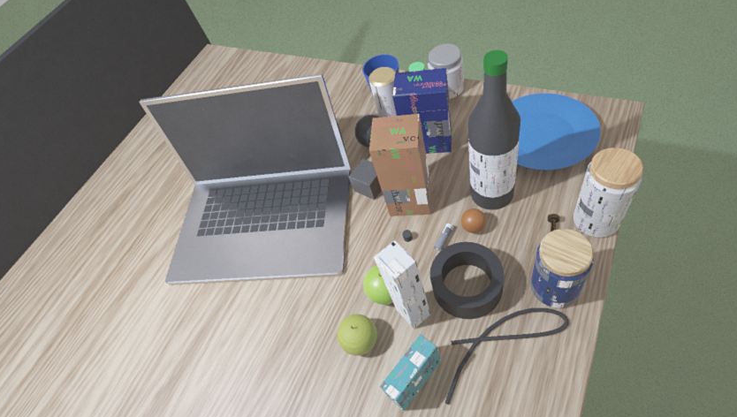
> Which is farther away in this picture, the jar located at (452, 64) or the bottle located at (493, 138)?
the jar
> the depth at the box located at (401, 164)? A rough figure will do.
71 cm
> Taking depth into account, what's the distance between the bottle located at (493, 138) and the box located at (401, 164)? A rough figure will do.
14 cm
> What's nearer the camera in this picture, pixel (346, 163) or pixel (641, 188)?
pixel (346, 163)
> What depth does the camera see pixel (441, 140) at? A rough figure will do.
87 cm
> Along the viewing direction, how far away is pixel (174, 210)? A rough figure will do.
96 cm
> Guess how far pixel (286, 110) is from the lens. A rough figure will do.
81 cm
